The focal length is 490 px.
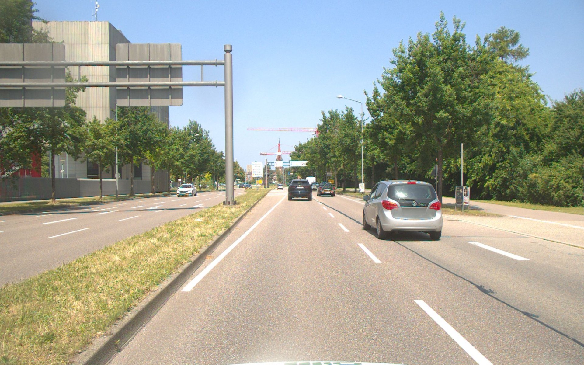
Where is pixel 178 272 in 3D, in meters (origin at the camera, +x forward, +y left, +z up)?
(7.32, 1.77, -1.32)

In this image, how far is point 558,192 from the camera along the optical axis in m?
28.8

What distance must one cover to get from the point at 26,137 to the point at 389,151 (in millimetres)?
26269

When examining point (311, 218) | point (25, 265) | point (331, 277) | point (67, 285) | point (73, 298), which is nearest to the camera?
point (73, 298)

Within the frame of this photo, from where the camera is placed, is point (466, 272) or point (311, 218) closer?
point (466, 272)

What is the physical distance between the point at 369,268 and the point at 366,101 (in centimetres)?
2928

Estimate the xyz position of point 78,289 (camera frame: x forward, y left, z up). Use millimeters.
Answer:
(5820, 2586, -1241)

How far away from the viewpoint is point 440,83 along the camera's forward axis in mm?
24509

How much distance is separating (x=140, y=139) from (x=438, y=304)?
52242 mm

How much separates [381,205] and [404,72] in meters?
14.4

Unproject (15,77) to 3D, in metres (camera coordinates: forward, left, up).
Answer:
(24.41, 13.98, 4.82)

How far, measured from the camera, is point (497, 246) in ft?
39.7

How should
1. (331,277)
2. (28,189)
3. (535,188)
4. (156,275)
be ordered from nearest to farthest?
(156,275), (331,277), (535,188), (28,189)

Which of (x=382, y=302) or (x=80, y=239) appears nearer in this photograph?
(x=382, y=302)

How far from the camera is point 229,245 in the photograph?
38.8 feet

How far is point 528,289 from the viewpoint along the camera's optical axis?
7220mm

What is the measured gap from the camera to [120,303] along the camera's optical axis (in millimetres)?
5294

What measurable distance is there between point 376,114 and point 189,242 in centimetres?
2830

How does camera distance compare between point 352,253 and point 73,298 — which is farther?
point 352,253

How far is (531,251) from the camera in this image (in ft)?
36.9

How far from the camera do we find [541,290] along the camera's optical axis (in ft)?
23.3

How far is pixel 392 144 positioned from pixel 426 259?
26500mm

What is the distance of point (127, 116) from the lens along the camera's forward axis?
5559 cm
